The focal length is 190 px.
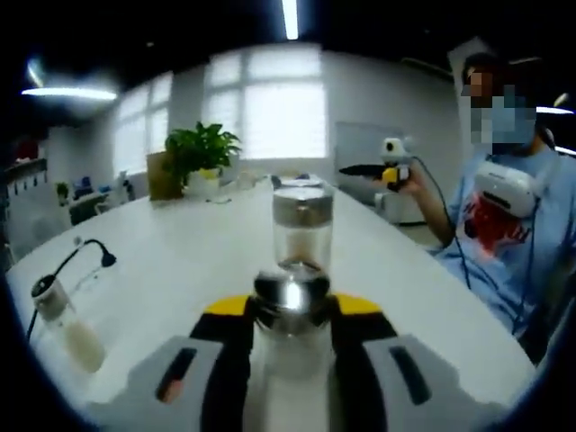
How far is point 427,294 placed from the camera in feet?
0.588

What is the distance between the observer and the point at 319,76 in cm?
204.1

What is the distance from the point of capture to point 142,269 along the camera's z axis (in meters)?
0.228

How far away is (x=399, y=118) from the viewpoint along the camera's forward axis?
2113mm

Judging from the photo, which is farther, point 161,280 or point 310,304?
point 161,280

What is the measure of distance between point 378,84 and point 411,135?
2.903ft

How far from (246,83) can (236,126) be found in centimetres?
66.2

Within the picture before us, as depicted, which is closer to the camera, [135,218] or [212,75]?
[135,218]

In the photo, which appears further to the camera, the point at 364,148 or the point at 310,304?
the point at 364,148

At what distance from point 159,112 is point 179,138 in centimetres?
263.0

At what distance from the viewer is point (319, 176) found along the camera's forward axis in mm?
2386

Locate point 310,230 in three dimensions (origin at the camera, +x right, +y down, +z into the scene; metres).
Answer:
(0.014, 0.014, 0.150)

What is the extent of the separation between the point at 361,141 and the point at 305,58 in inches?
57.84

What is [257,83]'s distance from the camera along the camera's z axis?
82.27 inches

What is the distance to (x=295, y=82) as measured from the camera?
2.078m

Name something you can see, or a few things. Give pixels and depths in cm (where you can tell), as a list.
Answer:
- white table (180, 260): 27.3 cm
- potted plant (202, 158): 76.4 cm
- small jar (64, 324)
- blue shirt (517, 225)

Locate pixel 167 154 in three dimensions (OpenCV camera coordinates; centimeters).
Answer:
(-61.8, -29.3, 74.4)

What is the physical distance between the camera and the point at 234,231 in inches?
16.03
